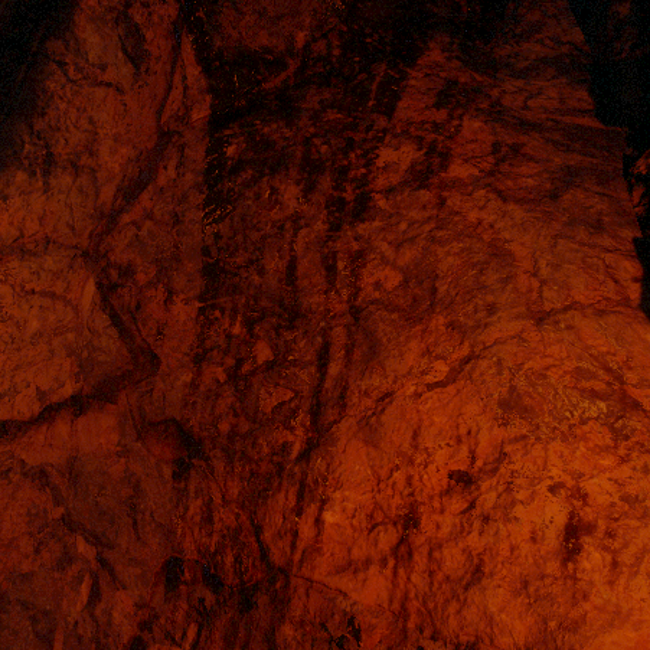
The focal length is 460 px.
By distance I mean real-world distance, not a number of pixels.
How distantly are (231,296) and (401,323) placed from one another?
70cm

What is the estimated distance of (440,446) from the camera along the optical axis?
4.49ft

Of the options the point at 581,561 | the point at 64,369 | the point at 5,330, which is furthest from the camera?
the point at 5,330

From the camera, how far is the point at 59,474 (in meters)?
1.93

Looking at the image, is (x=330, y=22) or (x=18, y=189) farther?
(x=18, y=189)

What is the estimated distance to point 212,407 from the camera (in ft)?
5.67

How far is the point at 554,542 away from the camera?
1.17 meters

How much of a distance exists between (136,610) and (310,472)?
0.88 m

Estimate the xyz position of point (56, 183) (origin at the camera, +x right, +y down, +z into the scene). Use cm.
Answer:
(-144, -76, 236)

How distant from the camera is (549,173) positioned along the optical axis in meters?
1.66

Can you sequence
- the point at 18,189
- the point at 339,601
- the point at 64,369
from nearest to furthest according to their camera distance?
the point at 339,601 → the point at 64,369 → the point at 18,189

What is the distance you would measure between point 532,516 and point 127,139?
239 centimetres

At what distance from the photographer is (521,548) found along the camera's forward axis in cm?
119

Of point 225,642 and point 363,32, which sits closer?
point 225,642

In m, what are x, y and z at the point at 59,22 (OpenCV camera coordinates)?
(-1.39, -1.58, 2.29)

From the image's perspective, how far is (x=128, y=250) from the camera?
2058mm

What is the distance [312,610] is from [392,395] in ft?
2.23

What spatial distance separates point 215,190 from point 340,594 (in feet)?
5.12

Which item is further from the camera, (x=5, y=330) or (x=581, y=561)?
(x=5, y=330)

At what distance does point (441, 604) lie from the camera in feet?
4.07

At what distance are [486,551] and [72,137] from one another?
104 inches

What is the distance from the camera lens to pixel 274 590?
4.76ft

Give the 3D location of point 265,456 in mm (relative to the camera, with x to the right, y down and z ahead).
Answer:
(-211, 457, 1602)
